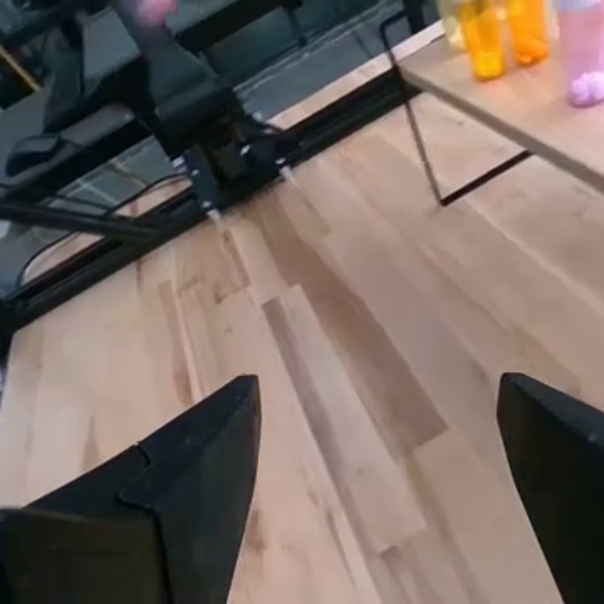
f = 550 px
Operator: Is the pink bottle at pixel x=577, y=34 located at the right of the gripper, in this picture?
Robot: yes
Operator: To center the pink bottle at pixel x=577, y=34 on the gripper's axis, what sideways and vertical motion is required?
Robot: 11.2 cm right / 8.7 cm up
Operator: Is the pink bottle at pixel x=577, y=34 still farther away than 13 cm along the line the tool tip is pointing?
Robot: yes
